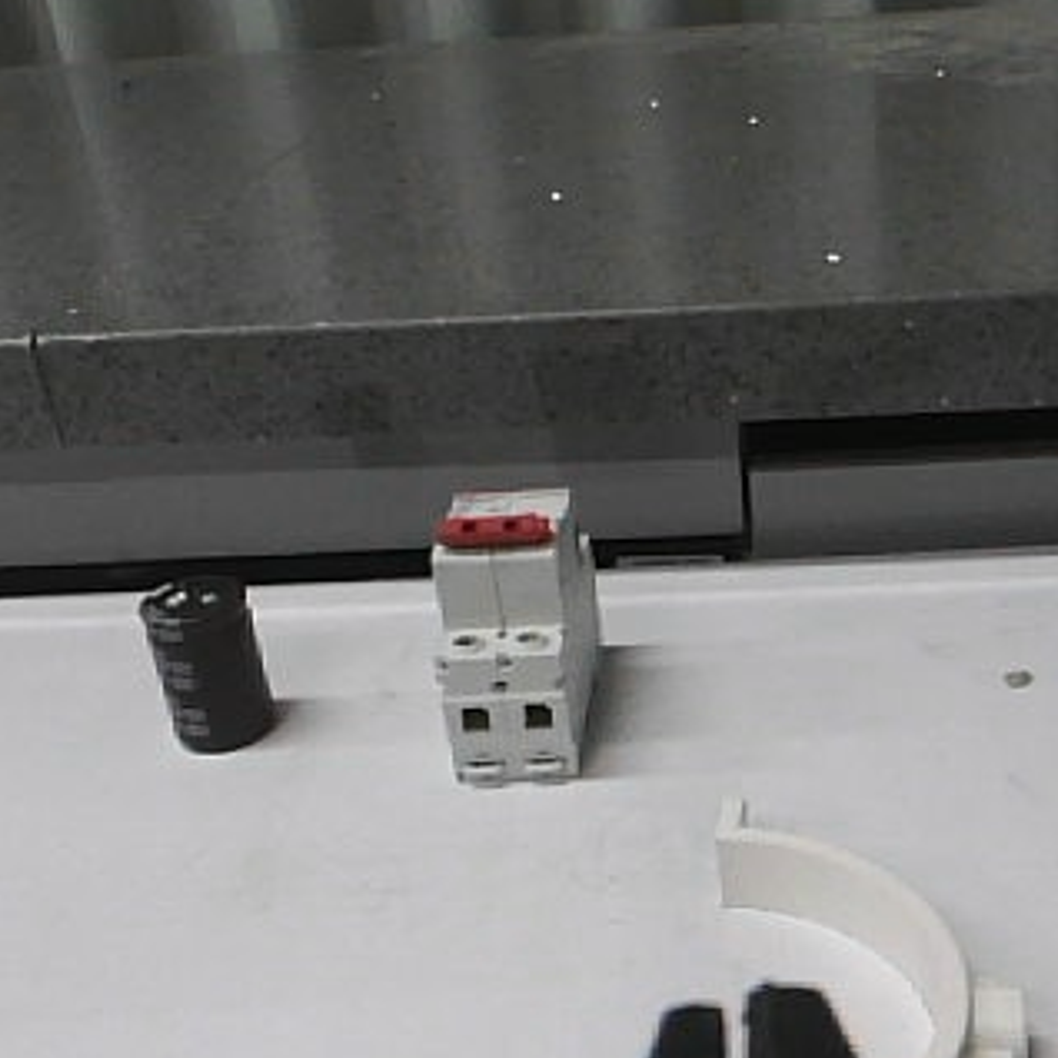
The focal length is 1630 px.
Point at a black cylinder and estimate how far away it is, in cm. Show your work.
Pixel: (197, 617)
Endpoints: (187, 581), (234, 748)
Apparent size = √((234 − 187)² + (748 − 581)²) = 173 px
True size ≈ 5.2 cm
Distance = focal length × true size ÷ apparent size = 1630 × 5.2 ÷ 173 = 49.0 cm
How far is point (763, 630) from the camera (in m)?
0.536
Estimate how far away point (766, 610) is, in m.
0.547
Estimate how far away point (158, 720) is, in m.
0.510
